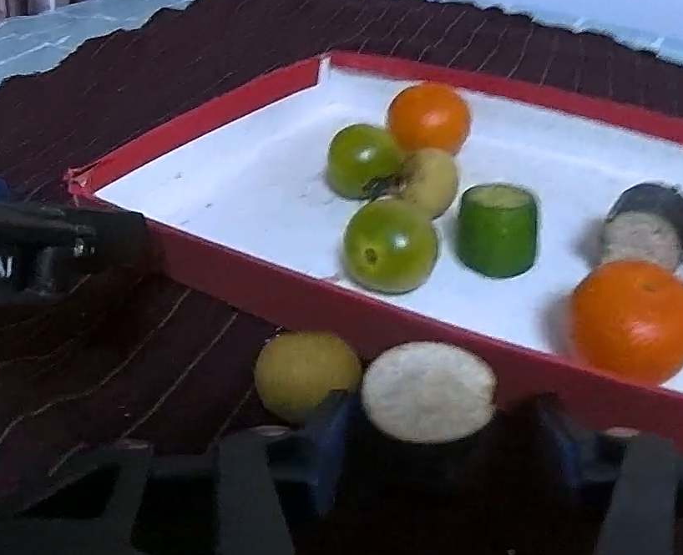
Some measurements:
In terms of depth, which comes first from the camera: the spot at <449, 98> or the spot at <424, 402>? Answer in a sentence.
=> When the spot at <449, 98> and the spot at <424, 402> are compared by distance to the camera, the closer is the spot at <424, 402>.
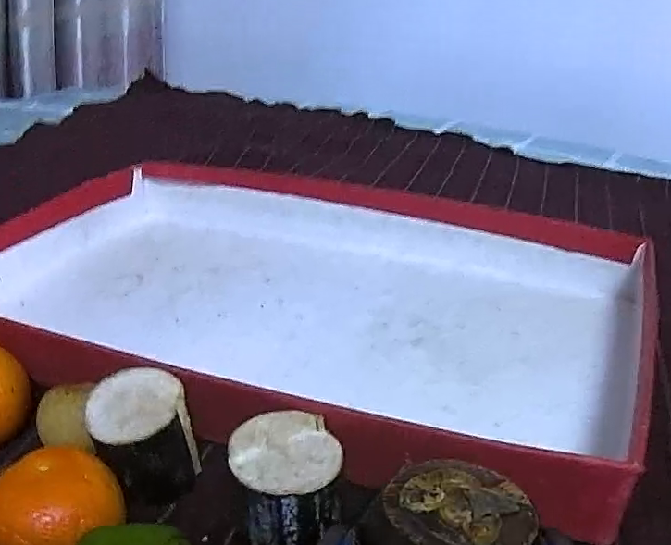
In terms of depth, which comes first from the camera: the spot at <278, 211> or the spot at <300, 139>? Answer in a sentence.
=> When the spot at <278, 211> and the spot at <300, 139> are compared by distance to the camera, the closer is the spot at <278, 211>.
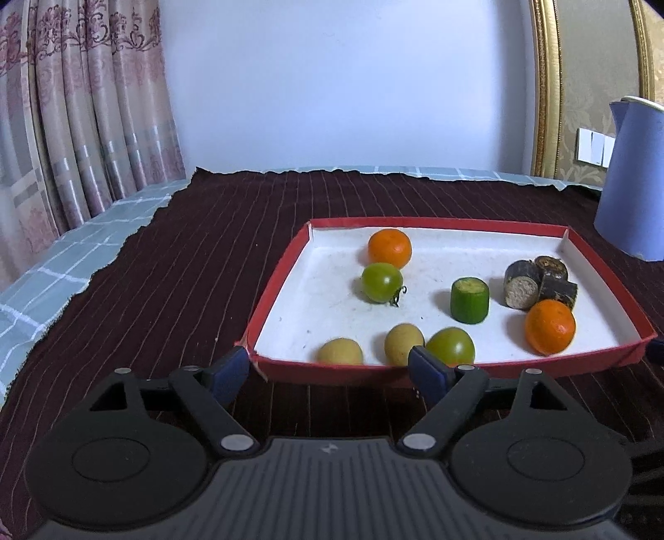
In terms of depth, which comes first from the camera: the spot at <560, 204> or the spot at <276, 44>? Answer in a sentence.
=> When the spot at <560, 204> and the spot at <276, 44> are compared by distance to the camera, the closer is the spot at <560, 204>.
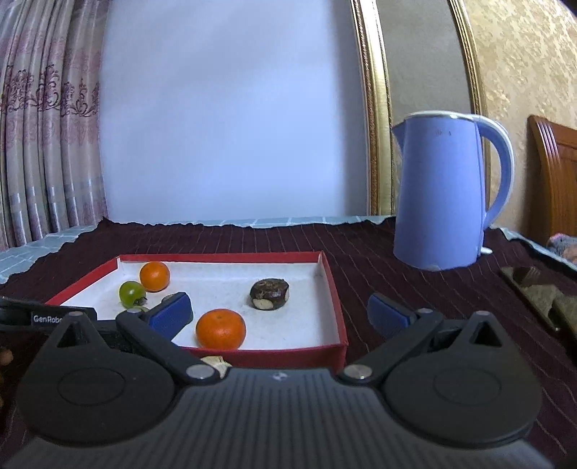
In terms of depth, which comes first from the camera: the spot at <63, 333> or the spot at <143, 297>? Answer in a sentence.
=> When the spot at <63, 333> and the spot at <143, 297> are compared by distance to the camera, the closer is the spot at <63, 333>.
